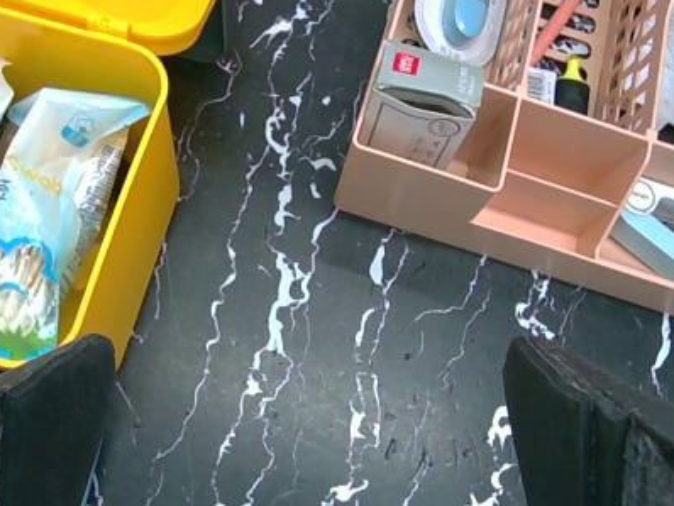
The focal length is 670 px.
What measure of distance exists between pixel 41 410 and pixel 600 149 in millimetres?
364

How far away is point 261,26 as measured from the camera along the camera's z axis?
0.473m

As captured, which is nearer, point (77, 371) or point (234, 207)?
point (77, 371)

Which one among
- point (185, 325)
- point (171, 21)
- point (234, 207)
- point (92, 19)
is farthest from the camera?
point (234, 207)

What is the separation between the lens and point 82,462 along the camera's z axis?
12.8 centimetres

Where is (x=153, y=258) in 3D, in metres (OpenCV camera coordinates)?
(-0.108, 0.003, 0.393)

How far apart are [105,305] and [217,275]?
0.110 meters

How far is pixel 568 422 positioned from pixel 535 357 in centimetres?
2.0

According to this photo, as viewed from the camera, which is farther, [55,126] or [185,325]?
[185,325]

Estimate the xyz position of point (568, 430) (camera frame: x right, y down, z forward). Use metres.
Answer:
(0.039, 0.030, 0.110)

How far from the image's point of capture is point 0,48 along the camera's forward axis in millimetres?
337

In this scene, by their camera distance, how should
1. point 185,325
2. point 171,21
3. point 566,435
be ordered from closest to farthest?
point 566,435 < point 171,21 < point 185,325

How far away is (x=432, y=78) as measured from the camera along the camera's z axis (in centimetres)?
33.6

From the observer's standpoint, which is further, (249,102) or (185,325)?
(249,102)

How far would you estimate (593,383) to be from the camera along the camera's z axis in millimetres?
109

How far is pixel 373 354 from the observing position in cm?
41.0

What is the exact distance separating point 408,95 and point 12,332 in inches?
8.78

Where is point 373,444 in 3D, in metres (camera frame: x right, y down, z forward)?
(0.022, 0.114, 0.393)

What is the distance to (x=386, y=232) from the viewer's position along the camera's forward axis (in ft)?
1.432

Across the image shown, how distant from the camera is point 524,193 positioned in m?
0.409

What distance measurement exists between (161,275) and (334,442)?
0.145 meters

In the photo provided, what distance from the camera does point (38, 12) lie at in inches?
12.73
